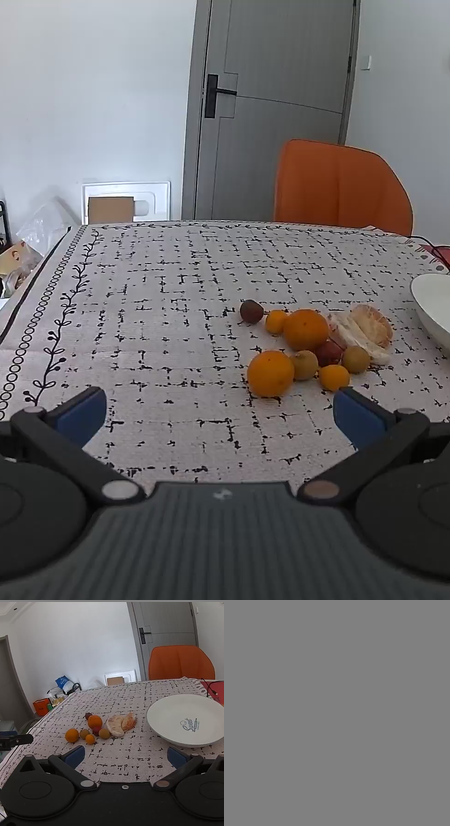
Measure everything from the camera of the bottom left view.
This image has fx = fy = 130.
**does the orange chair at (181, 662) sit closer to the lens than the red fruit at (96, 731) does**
no

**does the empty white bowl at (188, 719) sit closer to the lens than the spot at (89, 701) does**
yes

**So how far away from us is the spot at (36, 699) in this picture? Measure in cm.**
I'd estimate 251.3 centimetres.

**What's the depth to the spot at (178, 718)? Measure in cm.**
The camera is 29.9 centimetres from the spot at (178, 718).

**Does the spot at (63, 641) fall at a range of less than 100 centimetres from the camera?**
no

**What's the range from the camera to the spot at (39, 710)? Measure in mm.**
It's 2433 millimetres away.

